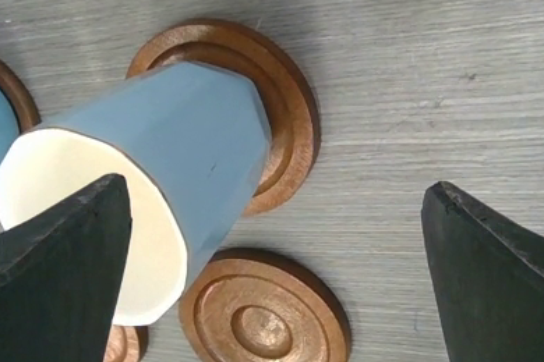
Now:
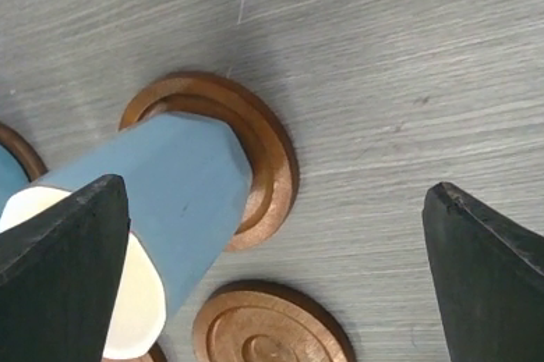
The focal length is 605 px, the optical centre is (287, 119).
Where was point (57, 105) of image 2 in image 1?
[58, 40]
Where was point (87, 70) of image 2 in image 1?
[96, 5]
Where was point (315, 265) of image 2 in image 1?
[323, 239]
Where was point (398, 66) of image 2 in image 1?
[448, 37]
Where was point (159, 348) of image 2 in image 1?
hidden
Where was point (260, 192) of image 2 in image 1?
[277, 156]
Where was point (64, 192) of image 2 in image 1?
[85, 138]
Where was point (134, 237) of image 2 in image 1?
[162, 195]
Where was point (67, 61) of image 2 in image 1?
out of view
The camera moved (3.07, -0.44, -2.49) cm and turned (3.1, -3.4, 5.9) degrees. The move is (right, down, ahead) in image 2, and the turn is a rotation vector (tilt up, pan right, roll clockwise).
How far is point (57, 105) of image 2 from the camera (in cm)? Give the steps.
In image 1: (58, 40)
Lens distortion: small
With the camera's turn undone = (58, 40) rotated by (-3.1, 3.4, -5.9) degrees = (94, 96)
Disparity in x = 94 - 57 = 37 px
Pixels from centre = 94 - 287 = -193 px
Depth = (focal length * move right - pixels from centre * move ahead) / disparity = (605 * 3.07 - (-193) * (-2.49)) / 37 = (1857.35 - 480.57) / 37 = 1376.78 / 37 = 37.2 cm
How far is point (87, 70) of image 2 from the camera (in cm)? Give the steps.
In image 1: (96, 5)
Lens distortion: small
With the camera's turn undone = (96, 5) rotated by (-3.1, 3.4, -5.9) degrees = (127, 58)
Disparity in x = 127 - 87 = 40 px
Pixels from centre = 127 - 287 = -160 px
Depth = (focal length * move right - pixels from centre * move ahead) / disparity = (605 * 3.07 - (-160) * (-2.49)) / 40 = (1857.35 - 398.4) / 40 = 1458.95 / 40 = 36.5 cm
